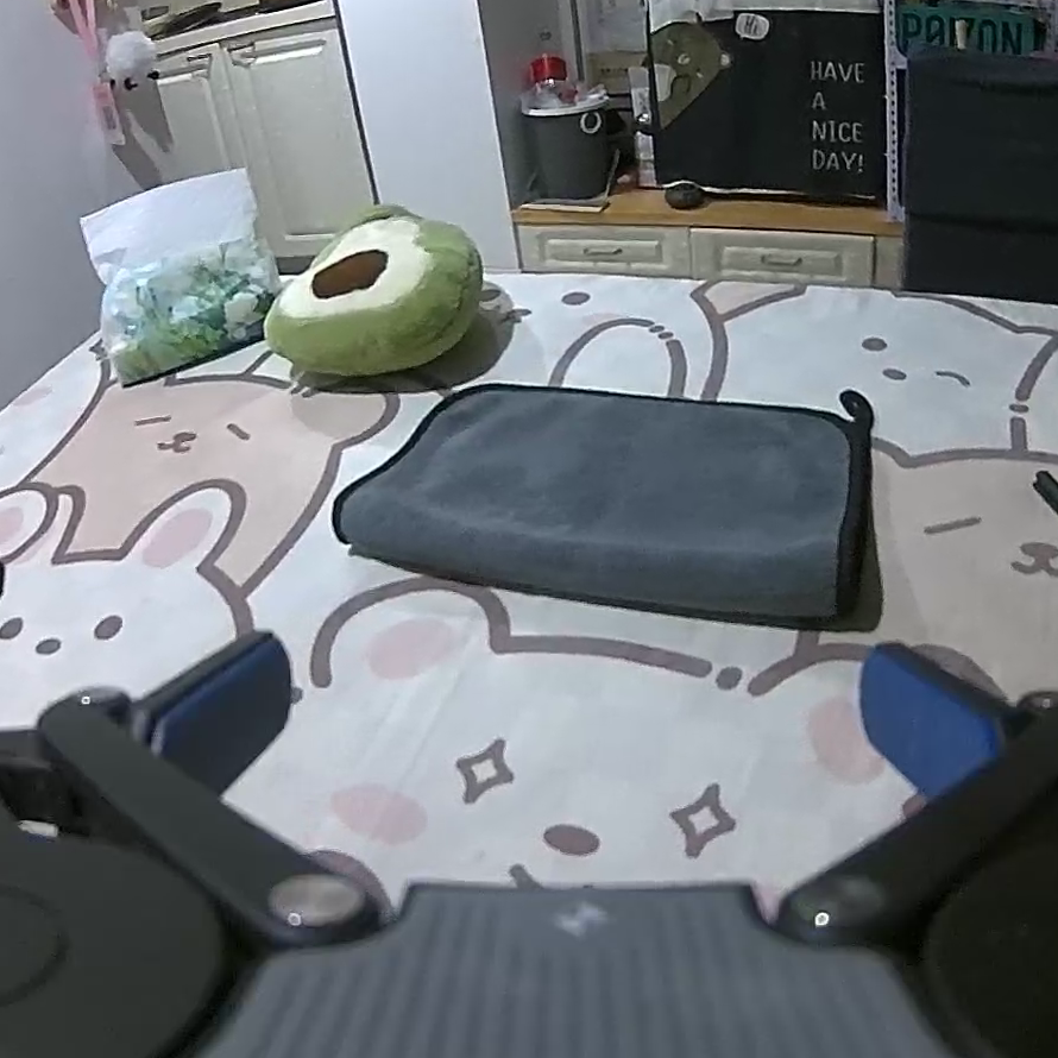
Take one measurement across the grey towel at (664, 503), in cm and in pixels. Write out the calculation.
Actual span ≈ 31.2 cm
Edge pixels: (339, 497), (868, 508)
Apparent span = sqrt((868 - 339)^2 + (508 - 497)^2) = 529 px
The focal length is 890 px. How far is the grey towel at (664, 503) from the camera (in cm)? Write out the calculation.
Depth = focal length * actual span / apparent span = 890 * 31.2 / 529 = 52.5 cm
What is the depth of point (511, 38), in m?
2.309
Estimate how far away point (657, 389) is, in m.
0.643
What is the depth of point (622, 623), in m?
0.459
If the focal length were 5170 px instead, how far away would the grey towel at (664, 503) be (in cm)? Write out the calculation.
Depth = focal length * actual span / apparent span = 5170 * 31.2 / 529 = 304.9 cm
